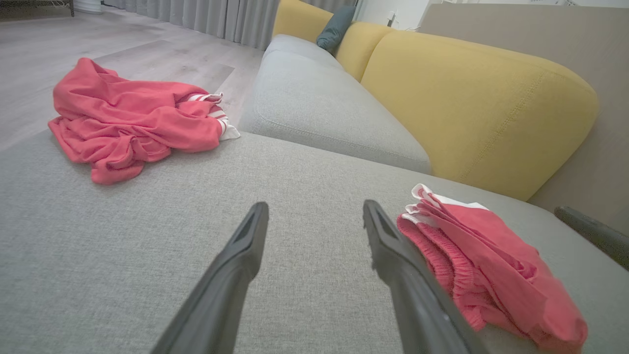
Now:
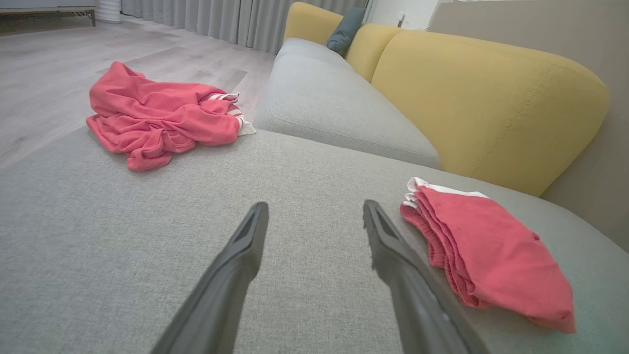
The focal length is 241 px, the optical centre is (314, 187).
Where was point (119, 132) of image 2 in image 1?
[83, 138]
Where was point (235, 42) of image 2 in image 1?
[222, 37]
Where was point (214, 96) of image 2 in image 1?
[195, 97]
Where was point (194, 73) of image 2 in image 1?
[179, 69]
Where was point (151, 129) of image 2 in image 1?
[120, 135]
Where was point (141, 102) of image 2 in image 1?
[111, 103]
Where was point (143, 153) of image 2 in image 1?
[109, 164]
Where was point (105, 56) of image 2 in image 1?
[84, 49]
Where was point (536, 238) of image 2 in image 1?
[536, 253]
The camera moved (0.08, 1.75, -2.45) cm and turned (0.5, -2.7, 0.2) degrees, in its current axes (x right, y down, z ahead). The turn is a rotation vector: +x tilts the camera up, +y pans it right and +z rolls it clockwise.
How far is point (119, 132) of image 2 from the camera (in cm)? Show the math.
Match in image 1: (83, 138)
Lens distortion: too large to triangulate
Estimated depth ~ 28.3 cm
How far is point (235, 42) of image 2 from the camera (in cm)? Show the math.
Match in image 1: (222, 37)
Lens distortion: small
With the camera's turn undone = (222, 37) rotated by (-0.5, 2.7, -0.2) degrees = (235, 43)
Parallax in y = 43 - 42 = 1 px, too small to triangulate
Estimated depth ~ 328.2 cm
